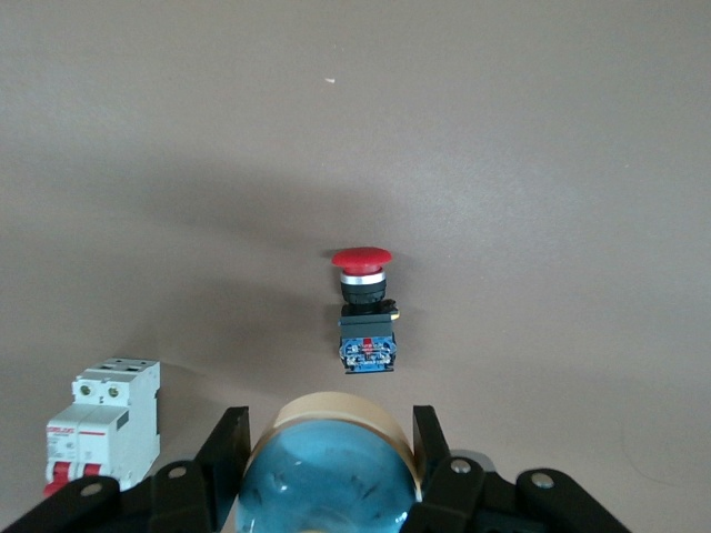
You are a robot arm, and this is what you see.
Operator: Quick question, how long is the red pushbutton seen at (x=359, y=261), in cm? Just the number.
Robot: 3.6
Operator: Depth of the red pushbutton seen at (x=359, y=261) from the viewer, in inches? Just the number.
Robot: 10.3
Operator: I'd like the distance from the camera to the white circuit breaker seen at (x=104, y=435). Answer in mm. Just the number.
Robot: 246
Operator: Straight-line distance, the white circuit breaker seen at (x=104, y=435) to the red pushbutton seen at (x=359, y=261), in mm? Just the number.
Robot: 179
